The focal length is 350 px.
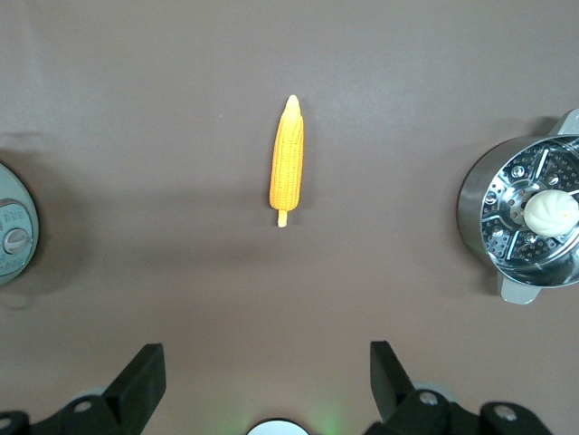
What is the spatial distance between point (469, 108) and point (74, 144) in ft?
2.168

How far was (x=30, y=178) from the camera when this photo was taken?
0.603 meters

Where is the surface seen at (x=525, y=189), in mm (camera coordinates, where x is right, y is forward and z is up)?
(400, 595, 50)

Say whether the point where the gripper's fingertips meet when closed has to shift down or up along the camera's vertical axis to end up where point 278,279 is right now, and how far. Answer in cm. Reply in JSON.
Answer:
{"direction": "down", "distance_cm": 5.0}

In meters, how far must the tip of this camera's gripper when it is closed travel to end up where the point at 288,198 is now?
0.411

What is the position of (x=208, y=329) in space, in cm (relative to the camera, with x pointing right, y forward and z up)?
(-15.7, 66.1, -20.9)

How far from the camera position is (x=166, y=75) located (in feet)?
1.844

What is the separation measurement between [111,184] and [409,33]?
0.549 m

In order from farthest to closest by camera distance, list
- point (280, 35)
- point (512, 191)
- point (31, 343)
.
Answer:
point (31, 343) → point (512, 191) → point (280, 35)

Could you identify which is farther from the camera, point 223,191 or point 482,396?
point 482,396

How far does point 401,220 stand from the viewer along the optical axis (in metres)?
0.609

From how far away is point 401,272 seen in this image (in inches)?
24.81

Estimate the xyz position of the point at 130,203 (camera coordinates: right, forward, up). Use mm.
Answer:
(-282, 610, 27)

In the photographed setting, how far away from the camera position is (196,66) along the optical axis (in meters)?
0.558

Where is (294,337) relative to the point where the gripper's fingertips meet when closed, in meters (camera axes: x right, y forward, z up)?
(0.016, 0.498, -0.164)

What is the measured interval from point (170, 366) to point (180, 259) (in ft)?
0.732

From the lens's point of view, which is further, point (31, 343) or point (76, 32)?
point (31, 343)

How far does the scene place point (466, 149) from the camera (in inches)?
22.86

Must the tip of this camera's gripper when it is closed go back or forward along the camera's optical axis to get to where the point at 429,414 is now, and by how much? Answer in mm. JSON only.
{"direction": "back", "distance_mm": 67}

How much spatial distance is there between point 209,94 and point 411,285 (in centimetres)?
48.2

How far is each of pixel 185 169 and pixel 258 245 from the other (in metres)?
0.179

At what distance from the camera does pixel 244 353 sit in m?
0.671

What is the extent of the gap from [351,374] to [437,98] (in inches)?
20.64

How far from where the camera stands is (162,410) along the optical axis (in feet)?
2.304

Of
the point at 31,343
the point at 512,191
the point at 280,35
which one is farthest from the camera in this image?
the point at 31,343

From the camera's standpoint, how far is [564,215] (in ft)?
1.825
